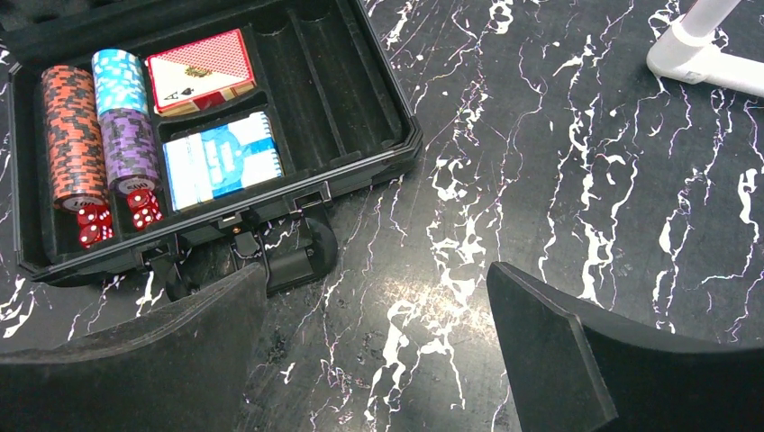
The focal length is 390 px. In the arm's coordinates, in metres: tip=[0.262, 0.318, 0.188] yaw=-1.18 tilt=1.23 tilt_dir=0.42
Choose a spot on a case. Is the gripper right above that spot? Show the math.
Case: at (327, 94)
Going straight down, the gripper lands at: (394, 319)
Gap right in the picture ≈ -0.058 m
Gap up in the picture ≈ 0.206 m
Picture right, in the arm's axes = (cos(yaw), sin(yaw)) = (cos(-1.18), sin(-1.18)) = (0.381, -0.925)
Picture up, in the arm's axes = (-sin(yaw), cos(yaw)) = (0.925, 0.381)
Move = gap right × picture right + gap up × picture up = -0.058 × (0.381, -0.925) + 0.206 × (0.925, 0.381) = (0.168, 0.132) m
Target = tip + move = (0.262, 0.318) + (0.168, 0.132) = (0.430, 0.450) m
Length of the move = √(0.168² + 0.132²) = 0.214 m
Lined up (within 0.02 m)? 0.214 ≥ 0.02, so no
